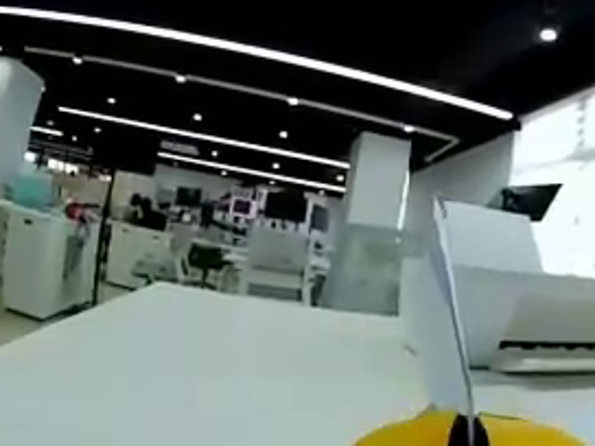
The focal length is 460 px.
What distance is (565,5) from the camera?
2672 millimetres

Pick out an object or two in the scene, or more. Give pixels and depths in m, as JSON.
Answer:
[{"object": "white counter", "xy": [99, 442], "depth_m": 0.243}]

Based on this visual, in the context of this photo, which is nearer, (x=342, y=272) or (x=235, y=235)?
(x=342, y=272)

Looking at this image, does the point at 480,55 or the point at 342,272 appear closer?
the point at 342,272

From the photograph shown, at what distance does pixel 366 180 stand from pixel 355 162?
27.4 centimetres

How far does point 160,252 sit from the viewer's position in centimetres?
524.6

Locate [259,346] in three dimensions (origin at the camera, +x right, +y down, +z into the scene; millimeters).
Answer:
(-57, 160, 598)

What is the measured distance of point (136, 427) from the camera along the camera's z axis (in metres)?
0.279

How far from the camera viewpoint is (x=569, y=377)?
53.7 cm

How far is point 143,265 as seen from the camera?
5197 millimetres

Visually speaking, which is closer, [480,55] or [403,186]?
[480,55]

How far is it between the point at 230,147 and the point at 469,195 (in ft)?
10.833

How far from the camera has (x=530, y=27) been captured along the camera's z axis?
3113mm

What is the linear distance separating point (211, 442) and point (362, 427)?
12.7cm

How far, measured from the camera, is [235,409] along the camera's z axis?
352 millimetres

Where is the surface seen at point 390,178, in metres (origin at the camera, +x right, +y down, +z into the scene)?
(1.222, -0.591, 5.969)

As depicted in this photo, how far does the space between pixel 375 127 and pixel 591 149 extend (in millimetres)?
3079

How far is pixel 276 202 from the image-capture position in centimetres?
610.8
